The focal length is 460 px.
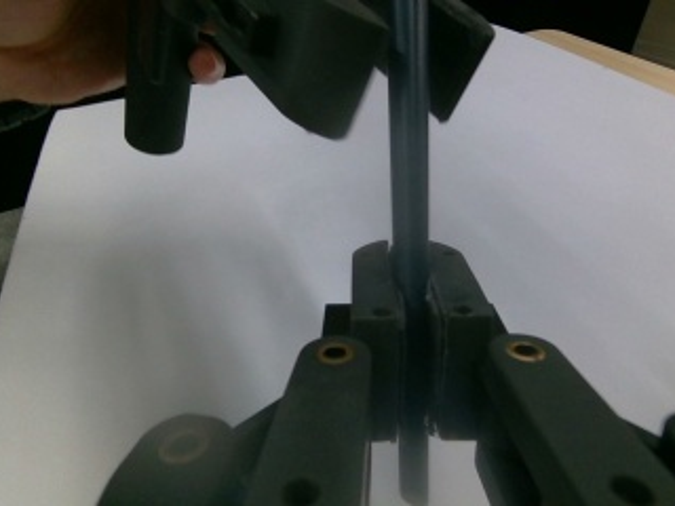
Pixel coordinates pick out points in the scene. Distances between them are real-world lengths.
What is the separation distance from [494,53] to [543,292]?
34.6cm

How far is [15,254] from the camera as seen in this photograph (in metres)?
0.30

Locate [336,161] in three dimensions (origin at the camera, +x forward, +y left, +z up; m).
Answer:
(0.339, 0.000, 0.068)

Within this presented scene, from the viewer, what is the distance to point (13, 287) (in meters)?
0.27

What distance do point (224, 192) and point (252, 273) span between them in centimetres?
9.0

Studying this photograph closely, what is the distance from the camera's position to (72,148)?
1.332 ft

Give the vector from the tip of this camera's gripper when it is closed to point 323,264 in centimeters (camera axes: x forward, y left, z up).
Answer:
(14.5, 2.3, 0.0)

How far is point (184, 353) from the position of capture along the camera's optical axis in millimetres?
221

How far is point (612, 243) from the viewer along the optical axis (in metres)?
0.24

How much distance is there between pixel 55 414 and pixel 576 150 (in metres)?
0.34

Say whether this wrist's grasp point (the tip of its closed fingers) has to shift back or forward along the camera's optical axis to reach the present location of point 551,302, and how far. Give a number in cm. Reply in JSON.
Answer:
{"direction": "forward", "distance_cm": 10.5}

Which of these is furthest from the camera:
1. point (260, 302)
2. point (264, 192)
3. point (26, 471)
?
point (264, 192)

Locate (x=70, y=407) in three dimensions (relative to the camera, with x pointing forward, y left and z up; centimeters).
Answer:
(20.5, 11.6, -6.8)

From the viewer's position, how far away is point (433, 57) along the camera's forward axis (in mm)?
106

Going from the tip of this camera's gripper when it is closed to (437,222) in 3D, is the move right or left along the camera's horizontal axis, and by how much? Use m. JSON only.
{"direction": "right", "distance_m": 0.045}

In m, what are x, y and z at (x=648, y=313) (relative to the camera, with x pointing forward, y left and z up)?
(0.204, -0.145, -0.028)

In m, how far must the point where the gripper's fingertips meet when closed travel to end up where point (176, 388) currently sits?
0.14

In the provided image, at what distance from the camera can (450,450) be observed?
0.555 ft

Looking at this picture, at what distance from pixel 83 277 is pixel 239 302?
10.1 cm

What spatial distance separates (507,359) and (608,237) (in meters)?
0.22

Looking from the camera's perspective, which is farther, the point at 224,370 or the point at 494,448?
the point at 224,370

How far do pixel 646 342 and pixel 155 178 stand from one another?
32.9 centimetres

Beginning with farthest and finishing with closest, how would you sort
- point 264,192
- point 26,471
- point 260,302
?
point 264,192 → point 260,302 → point 26,471

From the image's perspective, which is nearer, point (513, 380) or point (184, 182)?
point (513, 380)

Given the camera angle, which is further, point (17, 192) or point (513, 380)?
point (17, 192)

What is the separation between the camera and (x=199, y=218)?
303 mm

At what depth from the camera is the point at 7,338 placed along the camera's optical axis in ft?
0.80
